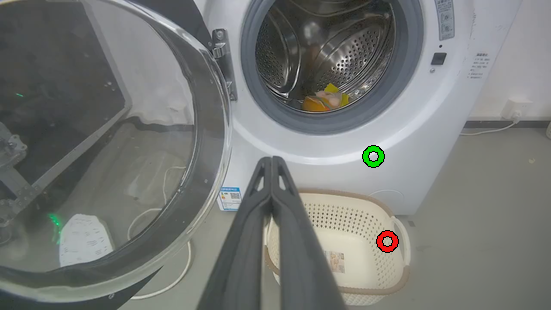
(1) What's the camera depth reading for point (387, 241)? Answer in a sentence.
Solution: The photo places point (387, 241) at a depth of 49.7 cm.
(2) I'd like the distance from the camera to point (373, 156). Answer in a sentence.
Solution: In this image, the depth of point (373, 156) is roughly 50.9 cm.
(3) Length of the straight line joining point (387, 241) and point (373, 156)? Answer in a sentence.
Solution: The vector from point (387, 241) to point (373, 156) has a length of 20.6 cm.
